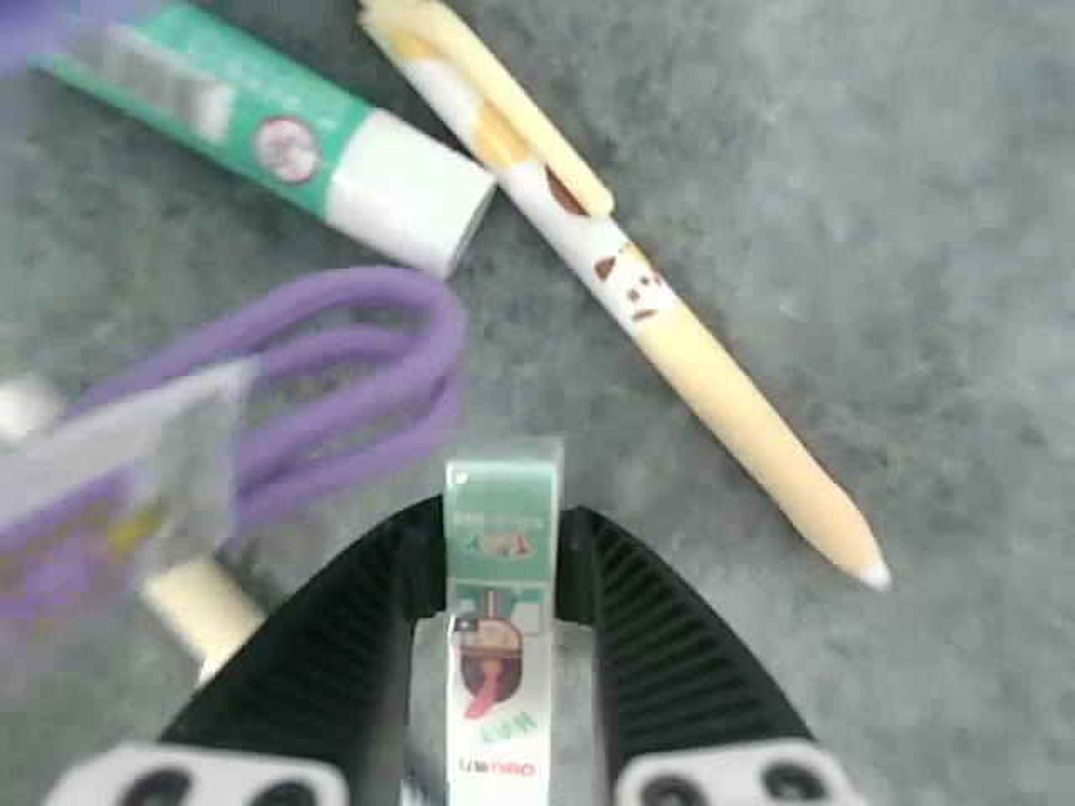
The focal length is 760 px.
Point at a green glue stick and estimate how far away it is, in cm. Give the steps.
Pixel: (254, 123)
Opposite edges: (239, 174), (298, 64)
Size in pixels = sqrt((298 - 239)^2 + (174 - 64)^2) = 125 px
Physical size: about 1.9 cm
Distance from the camera = focal length * physical size / size in pixels = 760 * 1.9 / 125 = 11.6 cm
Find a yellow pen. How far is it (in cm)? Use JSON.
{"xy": [672, 336], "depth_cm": 13.1}
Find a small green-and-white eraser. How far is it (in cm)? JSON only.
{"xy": [499, 638], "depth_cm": 12.5}
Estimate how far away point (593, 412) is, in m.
0.143
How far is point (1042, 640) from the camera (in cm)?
15.3
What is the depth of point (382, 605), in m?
0.105
